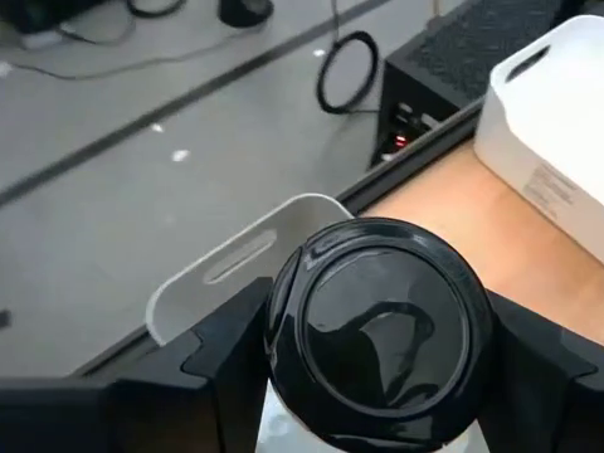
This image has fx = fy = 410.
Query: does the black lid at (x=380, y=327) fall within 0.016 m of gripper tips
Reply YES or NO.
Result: NO.
